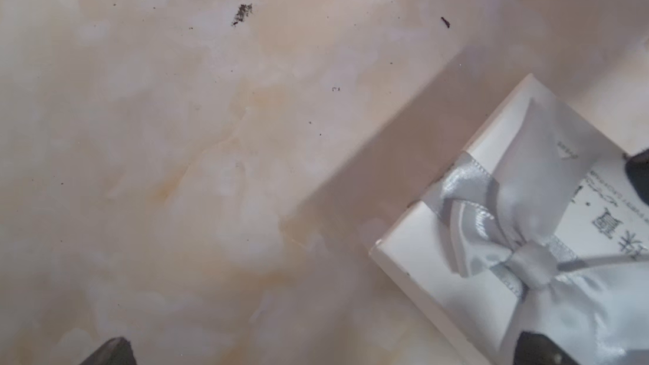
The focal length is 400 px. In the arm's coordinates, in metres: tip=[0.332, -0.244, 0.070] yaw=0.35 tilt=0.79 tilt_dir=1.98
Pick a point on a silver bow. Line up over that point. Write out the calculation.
Silver bow: pixel (619, 313)
Spot straight below the gripper: (330, 329)
Error right in the image ≈ 0.082 m
Error up in the image ≈ 0.009 m
Image right, in the arm's axes = (cos(yaw), sin(yaw)) = (cos(0.35), sin(0.35)) = (0.939, 0.343)
Image up, in the arm's axes = (-sin(yaw), cos(yaw)) = (-0.343, 0.939)
Move = error right × image right + error up × image up = 0.082 × (0.939, 0.343) + 0.009 × (-0.343, 0.939) = (0.074, 0.037) m
New position = tip + move = (0.332, -0.244) + (0.074, 0.037) = (0.406, -0.207) m
Distance to move = √(0.074² + 0.037²) = 0.083 m
Lined up to begin with (within 0.02 m)? 0.083 ≥ 0.02, so no
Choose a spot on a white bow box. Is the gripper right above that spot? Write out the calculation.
White bow box: pixel (612, 228)
Spot straight below the gripper: (330, 329)
Error right in the image ≈ 0.086 m
Error up in the image ≈ 0.030 m
Image right, in the arm's axes = (cos(yaw), sin(yaw)) = (cos(0.35), sin(0.35)) = (0.939, 0.343)
Image up, in the arm's axes = (-sin(yaw), cos(yaw)) = (-0.343, 0.939)
Move = error right × image right + error up × image up = 0.086 × (0.939, 0.343) + 0.030 × (-0.343, 0.939) = (0.070, 0.058) m
New position = tip + move = (0.332, -0.244) + (0.070, 0.058) = (0.402, -0.186) m
Distance to move = √(0.070² + 0.058²) = 0.091 m
Lined up (within 0.02 m)? 0.091 ≥ 0.02, so no
